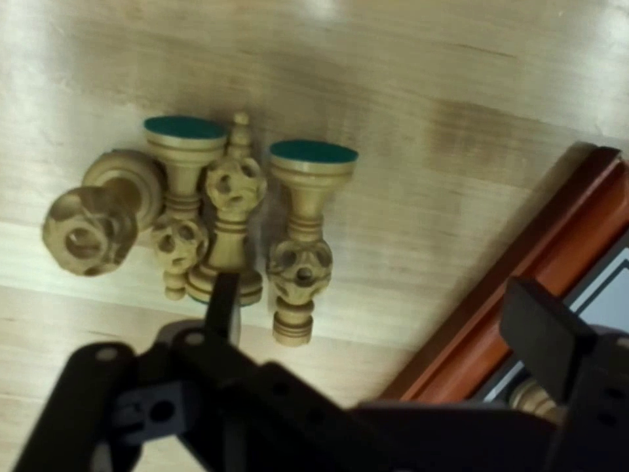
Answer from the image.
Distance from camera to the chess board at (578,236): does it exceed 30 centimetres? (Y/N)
N

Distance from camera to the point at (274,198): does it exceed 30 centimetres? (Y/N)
N

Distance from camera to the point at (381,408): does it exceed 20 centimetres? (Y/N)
N

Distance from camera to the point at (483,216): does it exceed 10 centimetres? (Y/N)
Y

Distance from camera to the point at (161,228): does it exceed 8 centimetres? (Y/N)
Y

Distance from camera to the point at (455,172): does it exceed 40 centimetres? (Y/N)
N

